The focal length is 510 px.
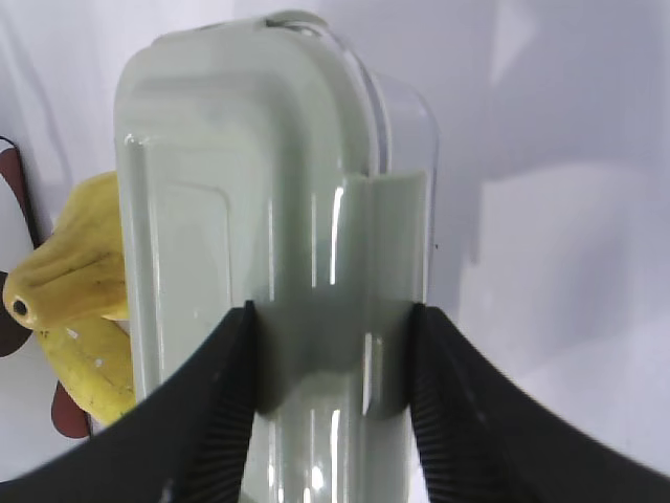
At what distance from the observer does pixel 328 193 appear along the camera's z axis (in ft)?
0.315

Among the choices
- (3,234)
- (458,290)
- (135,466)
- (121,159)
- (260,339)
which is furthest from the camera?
(3,234)

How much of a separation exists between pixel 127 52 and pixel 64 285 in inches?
4.97

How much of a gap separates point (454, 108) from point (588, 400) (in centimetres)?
9.5

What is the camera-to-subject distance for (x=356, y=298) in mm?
99

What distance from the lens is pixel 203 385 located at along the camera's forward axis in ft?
0.274

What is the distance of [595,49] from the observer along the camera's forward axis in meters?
0.132

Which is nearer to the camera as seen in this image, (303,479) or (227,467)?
(227,467)

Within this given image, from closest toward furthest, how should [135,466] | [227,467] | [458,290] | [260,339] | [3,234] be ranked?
[135,466] < [227,467] < [260,339] < [458,290] < [3,234]

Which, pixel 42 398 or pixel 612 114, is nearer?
pixel 612 114

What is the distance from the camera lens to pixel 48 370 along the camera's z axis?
0.319m

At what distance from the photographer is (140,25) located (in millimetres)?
243

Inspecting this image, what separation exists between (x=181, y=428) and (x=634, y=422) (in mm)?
131

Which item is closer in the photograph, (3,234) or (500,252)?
(500,252)

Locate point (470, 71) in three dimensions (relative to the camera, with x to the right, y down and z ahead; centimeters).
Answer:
(3.9, -4.8, 15.2)

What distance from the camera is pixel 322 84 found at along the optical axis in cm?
9.5

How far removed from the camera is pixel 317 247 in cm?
9.8

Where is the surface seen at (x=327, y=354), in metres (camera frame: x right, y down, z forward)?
(-0.002, 0.024, 0.101)

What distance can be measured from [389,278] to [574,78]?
0.080 metres

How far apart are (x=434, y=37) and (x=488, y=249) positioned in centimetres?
6.7

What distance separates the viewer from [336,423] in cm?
10.4

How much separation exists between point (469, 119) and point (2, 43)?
12.70 inches

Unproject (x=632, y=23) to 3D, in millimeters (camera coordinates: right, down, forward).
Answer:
(72, -51, 127)
